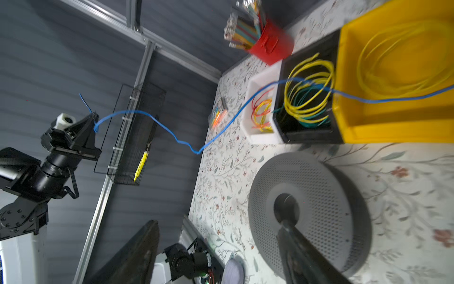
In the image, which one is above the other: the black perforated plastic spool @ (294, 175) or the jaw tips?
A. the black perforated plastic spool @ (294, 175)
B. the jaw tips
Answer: A
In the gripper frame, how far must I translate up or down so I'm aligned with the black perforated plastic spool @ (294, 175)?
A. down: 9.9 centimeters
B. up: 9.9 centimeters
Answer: A
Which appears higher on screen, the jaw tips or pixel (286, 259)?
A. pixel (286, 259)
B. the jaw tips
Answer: B
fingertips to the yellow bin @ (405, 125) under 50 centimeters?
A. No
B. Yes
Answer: B
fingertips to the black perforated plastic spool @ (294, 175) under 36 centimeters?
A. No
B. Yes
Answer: B
